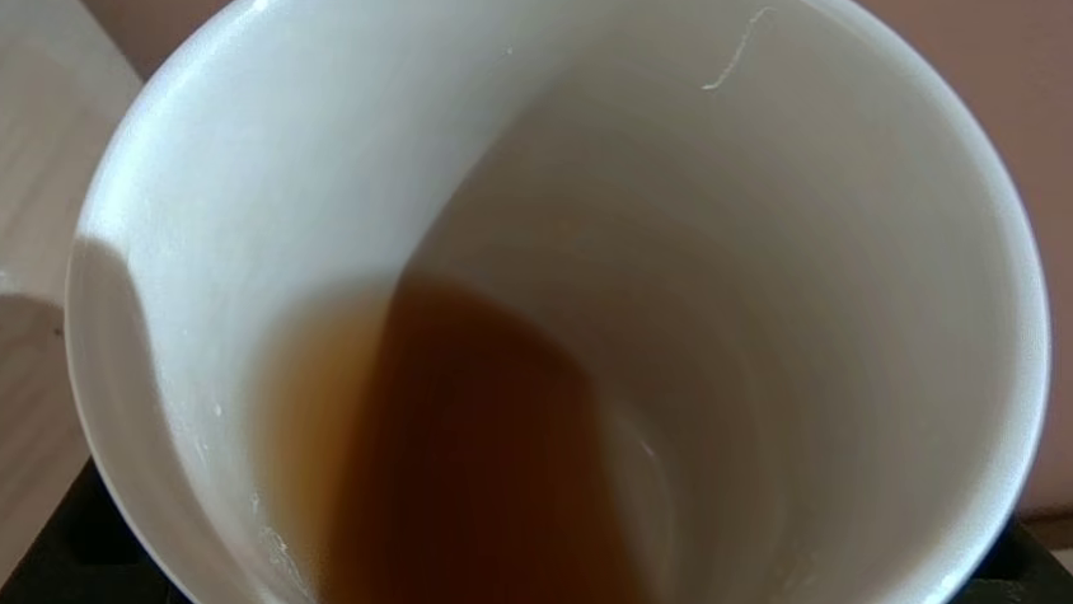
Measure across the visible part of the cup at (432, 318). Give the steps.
True size ≈ 7.4 cm
Endpoints: (68, 282), (1049, 380)
Size in pixels = √((1049 − 68)² + (380 − 282)²) = 986 px
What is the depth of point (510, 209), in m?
0.109
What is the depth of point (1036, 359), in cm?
6.0
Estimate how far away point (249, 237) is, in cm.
8.6
